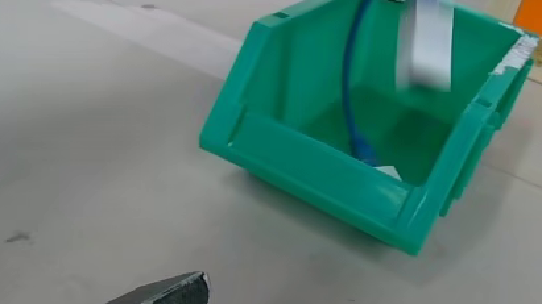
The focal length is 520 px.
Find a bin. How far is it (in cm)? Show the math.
Location: (314, 169)
Edges: (249, 31), (482, 151)
Span in the image = √((482 - 249)² + (151 - 31)²) = 262 px
Physical span ≈ 12.5 cm
Depth = focal length · physical span / span in the image = 520 · 12.5 / 262 = 24.8 cm
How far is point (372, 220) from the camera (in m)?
0.232
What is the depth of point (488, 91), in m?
0.258
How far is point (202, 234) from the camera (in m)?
0.252
